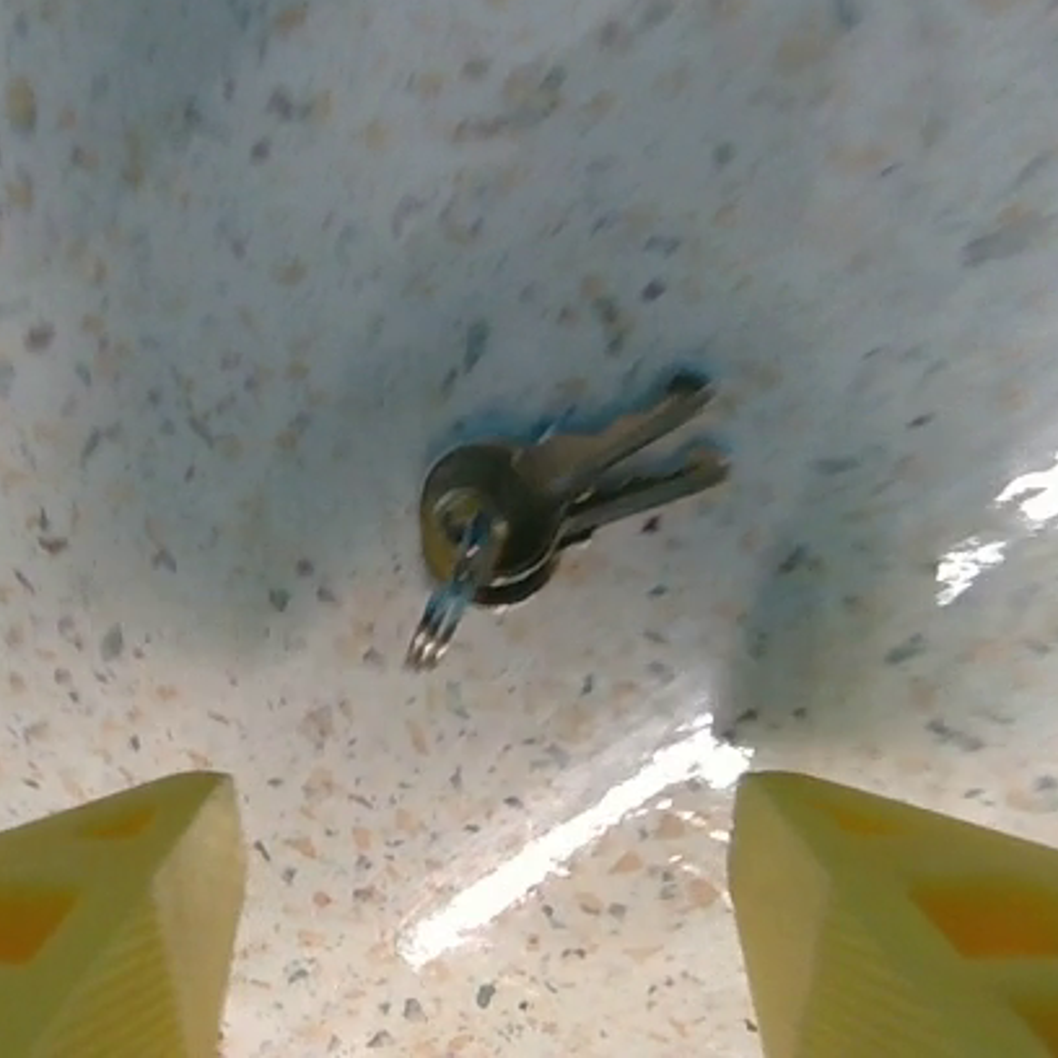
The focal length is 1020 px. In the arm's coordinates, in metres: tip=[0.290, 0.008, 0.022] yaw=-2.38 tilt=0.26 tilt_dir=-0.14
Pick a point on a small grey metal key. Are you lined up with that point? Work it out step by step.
Small grey metal key: at (545, 501)
Going straight down, the gripper lands at: (507, 741)
Error right in the picture ≈ 0.004 m
Error up in the picture ≈ 0.027 m
Picture right, in the arm's axes = (cos(yaw), sin(yaw)) = (cos(-2.38), sin(-2.38)) = (-0.724, -0.690)
Picture up, in the arm's axes = (-sin(yaw), cos(yaw)) = (0.690, -0.724)
Move = error right × picture right + error up × picture up = 0.004 × (-0.724, -0.690) + 0.027 × (0.690, -0.724) = (0.016, -0.022) m
New position = tip + move = (0.290, 0.008) + (0.016, -0.022) = (0.306, -0.014) m
Length of the move = √(0.016² + (-0.022)²) = 0.027 m
Lined up (within 0.02 m)? 0.027 ≥ 0.02, so no
